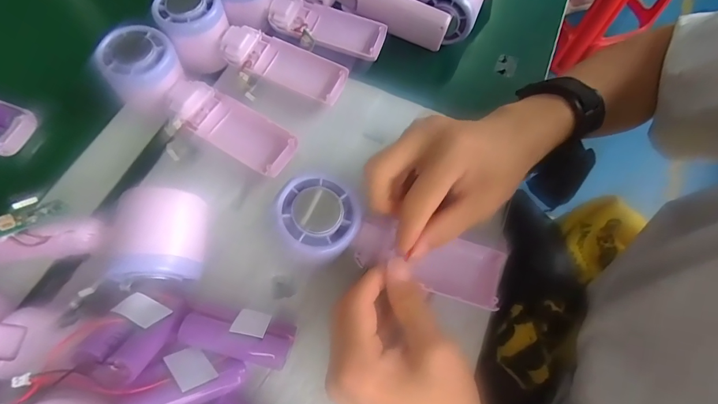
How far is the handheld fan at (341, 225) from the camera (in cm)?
26.8
